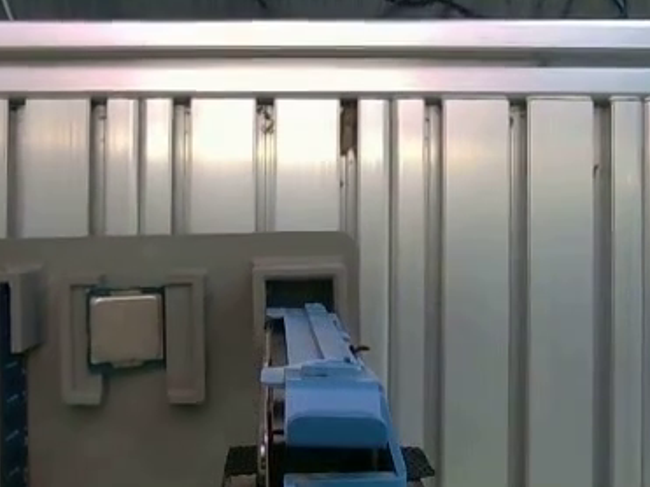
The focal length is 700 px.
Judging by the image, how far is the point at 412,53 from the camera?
33.2 cm

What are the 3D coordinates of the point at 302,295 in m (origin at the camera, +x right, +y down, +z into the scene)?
(-0.011, 0.023, 0.314)

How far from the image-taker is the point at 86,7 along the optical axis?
1146mm

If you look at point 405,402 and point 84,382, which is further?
point 405,402

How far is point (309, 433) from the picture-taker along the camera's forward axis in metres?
0.129

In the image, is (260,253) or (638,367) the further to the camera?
(638,367)

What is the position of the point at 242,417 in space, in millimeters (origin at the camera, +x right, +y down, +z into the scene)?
(-38, 80, 321)

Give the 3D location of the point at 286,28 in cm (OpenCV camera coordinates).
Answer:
(-1.9, -10.2, 32.6)

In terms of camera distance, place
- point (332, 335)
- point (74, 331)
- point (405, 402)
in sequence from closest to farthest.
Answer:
1. point (332, 335)
2. point (74, 331)
3. point (405, 402)

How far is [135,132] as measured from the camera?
32.6 centimetres

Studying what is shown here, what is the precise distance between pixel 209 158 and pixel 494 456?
19.5 cm

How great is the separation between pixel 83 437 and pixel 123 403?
2.5cm

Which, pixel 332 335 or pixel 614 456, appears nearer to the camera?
pixel 332 335

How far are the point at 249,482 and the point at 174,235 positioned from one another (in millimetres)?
196

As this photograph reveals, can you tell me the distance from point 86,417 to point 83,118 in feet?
0.462

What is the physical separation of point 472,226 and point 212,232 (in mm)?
123

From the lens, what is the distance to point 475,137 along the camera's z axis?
33.5 cm

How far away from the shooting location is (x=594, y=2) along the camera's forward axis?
1197 mm

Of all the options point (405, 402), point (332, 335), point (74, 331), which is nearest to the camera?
point (332, 335)

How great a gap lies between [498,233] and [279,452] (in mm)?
230

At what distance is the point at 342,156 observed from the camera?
33.6cm

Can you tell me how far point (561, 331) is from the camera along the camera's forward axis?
1.114ft

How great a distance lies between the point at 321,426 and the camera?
0.424 feet
